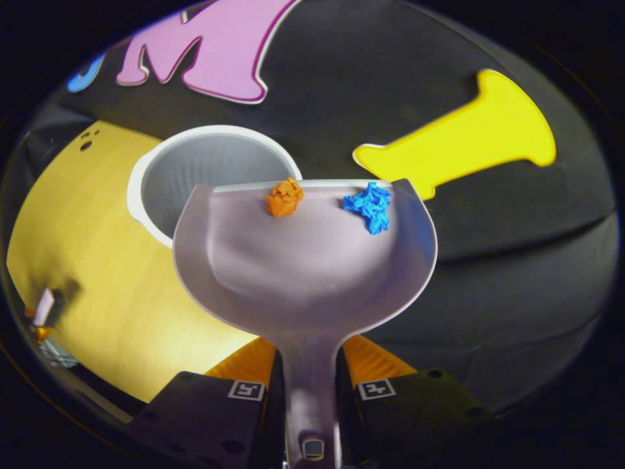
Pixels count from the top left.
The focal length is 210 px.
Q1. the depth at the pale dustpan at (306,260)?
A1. 0.168 m.

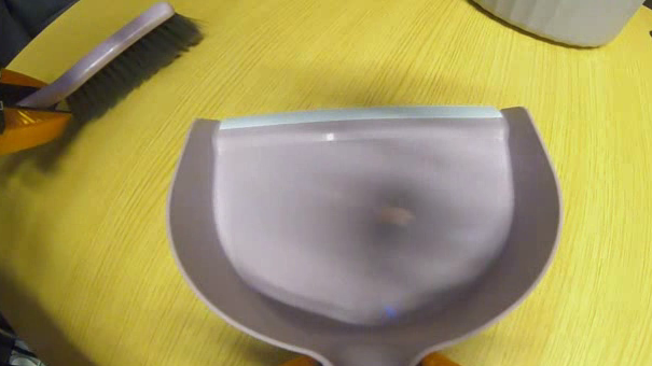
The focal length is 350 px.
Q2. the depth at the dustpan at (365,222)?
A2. 0.170 m.

